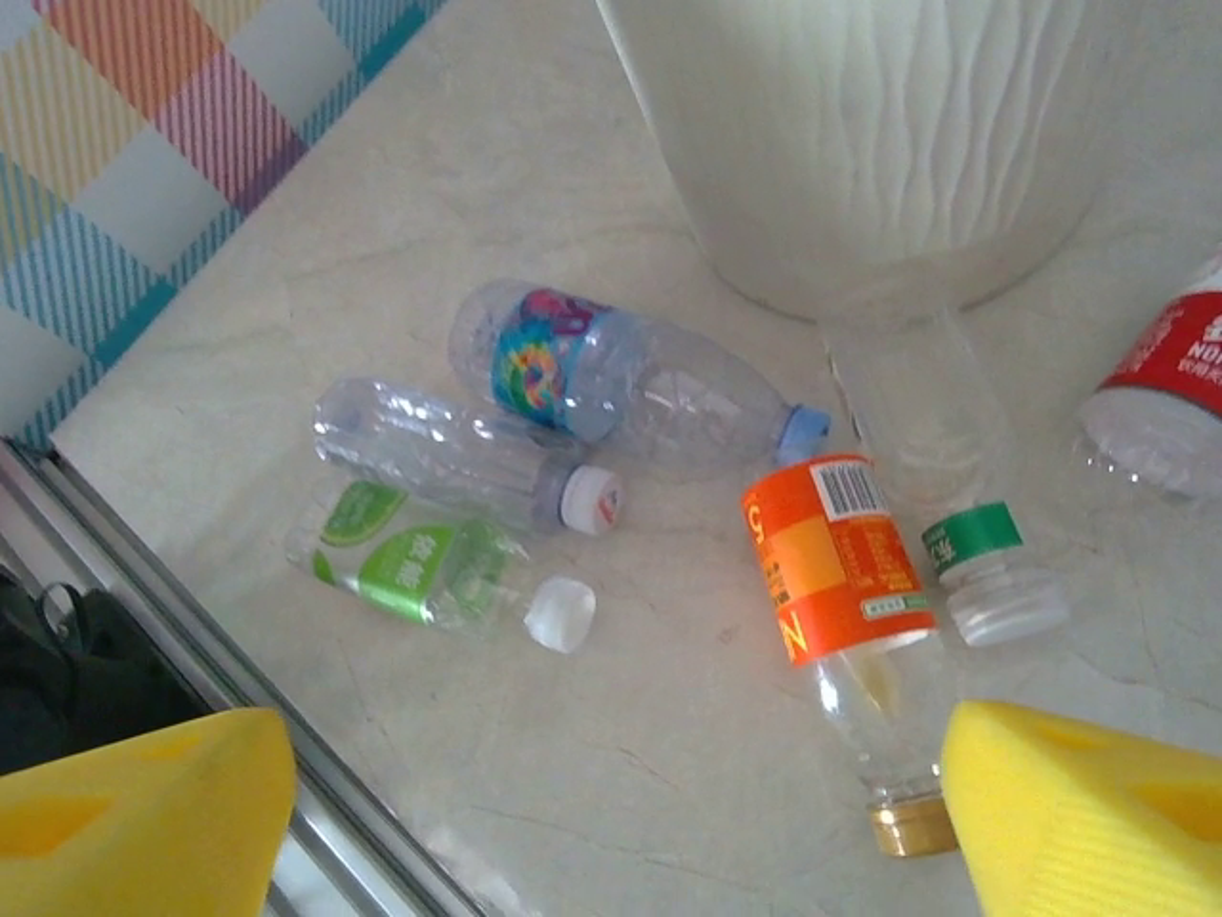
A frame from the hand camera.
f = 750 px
Input: Quick one: is the white cap seen at x=592, y=501 under 1 centimetre wide?
Output: No.
